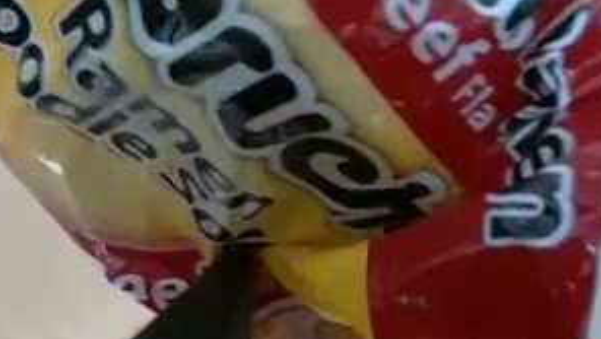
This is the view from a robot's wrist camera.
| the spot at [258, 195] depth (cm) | 8 |
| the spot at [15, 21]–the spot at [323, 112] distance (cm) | 4 |
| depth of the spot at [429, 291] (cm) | 6 |
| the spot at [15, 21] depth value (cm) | 8 |
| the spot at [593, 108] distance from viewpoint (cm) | 7 |
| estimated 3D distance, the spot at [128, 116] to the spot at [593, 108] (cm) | 5 |
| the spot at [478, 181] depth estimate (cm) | 7 |
